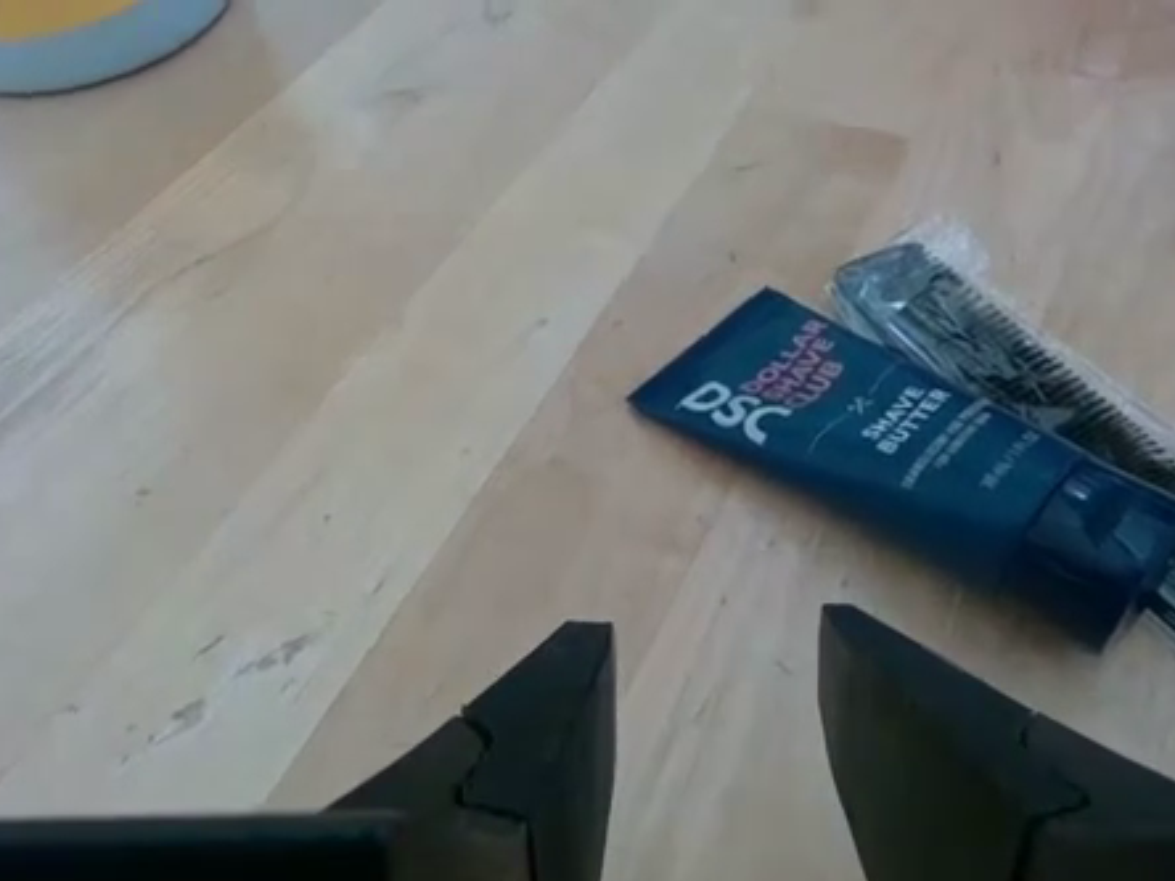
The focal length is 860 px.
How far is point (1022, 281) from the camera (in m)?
0.20
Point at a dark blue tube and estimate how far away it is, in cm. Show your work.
Location: (787, 392)
Edge pixels: (695, 344), (1154, 585)
Span in the image = sqrt((1154 - 695)^2 + (585 - 344)^2) = 518 px
Physical span: about 10.1 cm
Depth = focal length * physical span / span in the image = 860 * 10.1 / 518 = 16.8 cm
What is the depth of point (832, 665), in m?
0.10
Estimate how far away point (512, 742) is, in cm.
7.0
